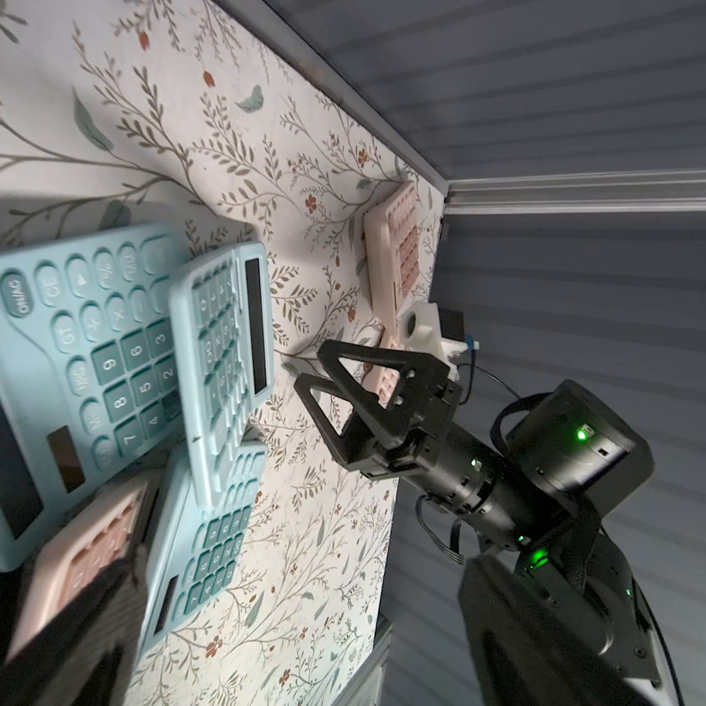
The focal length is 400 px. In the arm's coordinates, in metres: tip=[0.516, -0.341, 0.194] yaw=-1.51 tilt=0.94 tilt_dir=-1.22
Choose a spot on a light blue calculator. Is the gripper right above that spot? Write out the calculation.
Light blue calculator: at (26, 342)
Going straight down, the gripper lands at: (43, 423)
Offset right in the image: about -0.003 m
Offset up in the image: about 0.035 m
Image right, in the arm's axes = (cos(yaw), sin(yaw)) = (cos(-1.51), sin(-1.51)) = (0.061, -0.998)
Image up, in the arm's axes = (-sin(yaw), cos(yaw)) = (0.998, 0.061)
Move = offset right * image right + offset up * image up = -0.003 * (0.061, -0.998) + 0.035 * (0.998, 0.061) = (0.035, 0.005) m
Goal = tip + move = (0.516, -0.341) + (0.035, 0.005) = (0.551, -0.336) m
Distance to move = sqrt(0.035^2 + 0.005^2) = 0.035 m
Lined up (within 0.02 m)? 0.035 >= 0.02, so no
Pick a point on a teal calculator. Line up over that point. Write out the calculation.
Teal calculator: at (218, 290)
Going straight down, the gripper lands at: (43, 423)
Offset right in the image: about 0.078 m
Offset up in the image: about 0.052 m
Image right, in the arm's axes = (cos(yaw), sin(yaw)) = (cos(-1.51), sin(-1.51)) = (0.061, -0.998)
Image up, in the arm's axes = (-sin(yaw), cos(yaw)) = (0.998, 0.061)
Move = offset right * image right + offset up * image up = 0.078 * (0.061, -0.998) + 0.052 * (0.998, 0.061) = (0.057, -0.075) m
Goal = tip + move = (0.516, -0.341) + (0.057, -0.075) = (0.573, -0.416) m
Distance to move = sqrt(0.057^2 + (-0.075)^2) = 0.094 m
Lined up already (within 0.02 m)? 0.094 >= 0.02, so no
